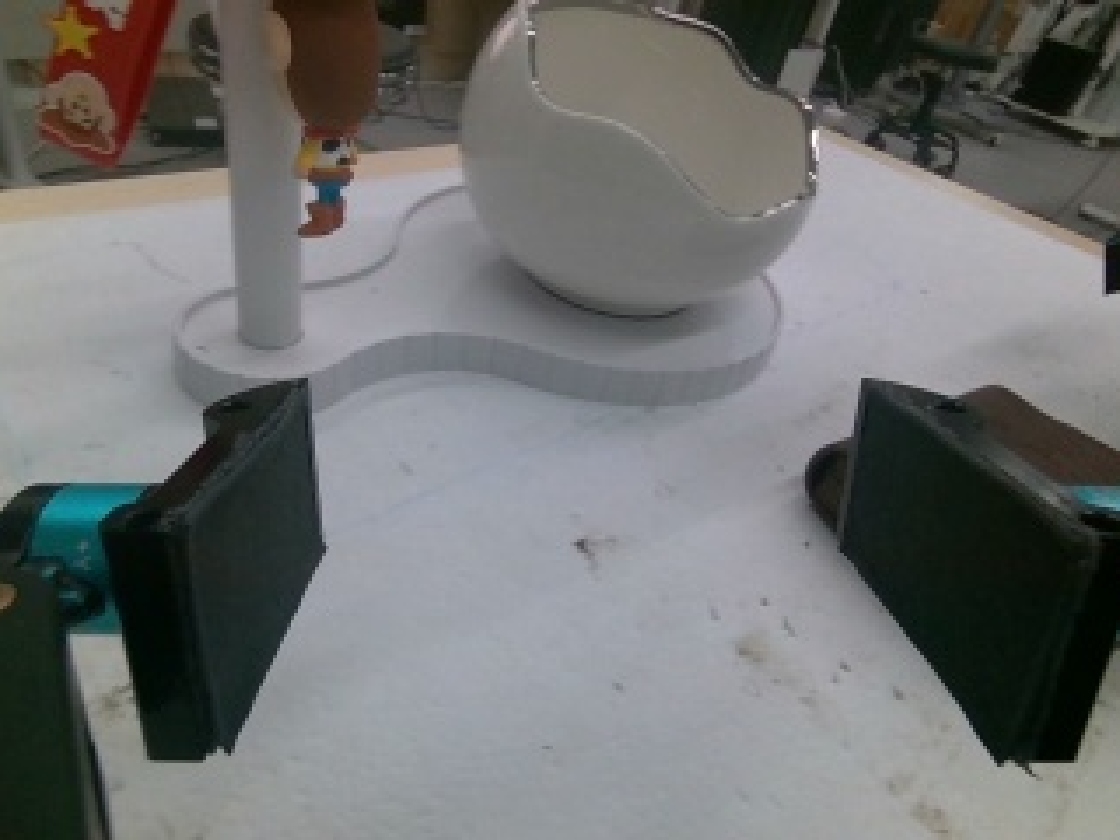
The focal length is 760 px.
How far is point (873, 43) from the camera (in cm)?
305.3
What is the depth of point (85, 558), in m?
0.074
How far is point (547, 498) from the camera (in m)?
0.231
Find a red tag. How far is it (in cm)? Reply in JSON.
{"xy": [89, 106], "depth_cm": 17.5}
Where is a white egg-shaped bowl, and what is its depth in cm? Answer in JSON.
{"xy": [642, 155], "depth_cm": 23.2}
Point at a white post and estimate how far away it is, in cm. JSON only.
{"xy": [264, 131], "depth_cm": 20.3}
